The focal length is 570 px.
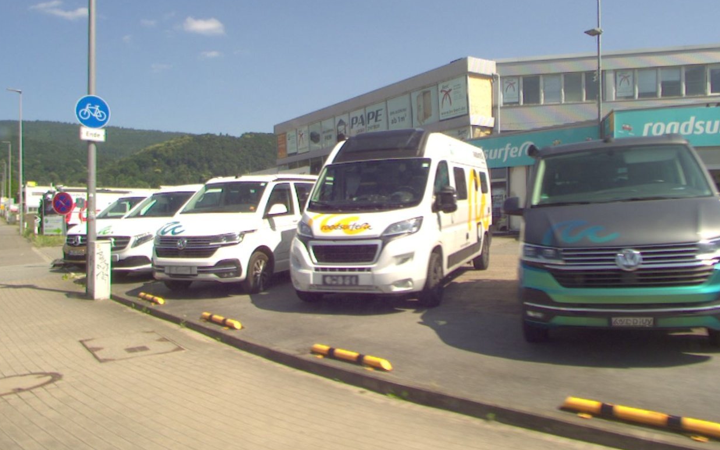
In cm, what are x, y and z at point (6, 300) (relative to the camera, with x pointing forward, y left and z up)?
(1003, 623, -128)

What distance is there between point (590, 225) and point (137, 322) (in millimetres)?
5898

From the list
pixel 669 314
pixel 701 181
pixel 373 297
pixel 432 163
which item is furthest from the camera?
pixel 373 297

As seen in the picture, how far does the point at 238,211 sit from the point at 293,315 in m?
2.69

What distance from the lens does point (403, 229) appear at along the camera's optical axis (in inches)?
298

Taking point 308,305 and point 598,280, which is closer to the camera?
point 598,280

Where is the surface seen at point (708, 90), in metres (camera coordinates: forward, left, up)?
(35.51, -21.56, 8.01)

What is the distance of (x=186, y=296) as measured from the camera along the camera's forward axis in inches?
365

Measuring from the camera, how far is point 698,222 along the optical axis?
467 centimetres

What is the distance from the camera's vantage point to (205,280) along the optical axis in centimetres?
899

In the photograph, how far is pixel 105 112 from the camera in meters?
10.6

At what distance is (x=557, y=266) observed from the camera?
5.02 meters

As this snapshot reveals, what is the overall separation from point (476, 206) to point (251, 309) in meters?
4.64

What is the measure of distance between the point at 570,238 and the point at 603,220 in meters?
0.38

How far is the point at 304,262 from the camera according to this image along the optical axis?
298 inches

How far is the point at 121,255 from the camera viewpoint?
36.7 ft

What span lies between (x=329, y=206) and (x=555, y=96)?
110 ft

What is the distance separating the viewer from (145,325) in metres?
7.58

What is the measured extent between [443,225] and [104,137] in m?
6.60

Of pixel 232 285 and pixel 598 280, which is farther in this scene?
pixel 232 285

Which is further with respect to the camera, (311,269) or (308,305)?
(308,305)

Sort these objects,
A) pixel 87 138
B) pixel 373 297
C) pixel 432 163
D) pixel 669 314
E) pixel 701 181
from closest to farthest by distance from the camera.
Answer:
pixel 669 314 → pixel 701 181 → pixel 432 163 → pixel 373 297 → pixel 87 138

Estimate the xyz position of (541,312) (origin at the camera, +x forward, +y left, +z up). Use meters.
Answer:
(5.02, -1.59, -0.73)
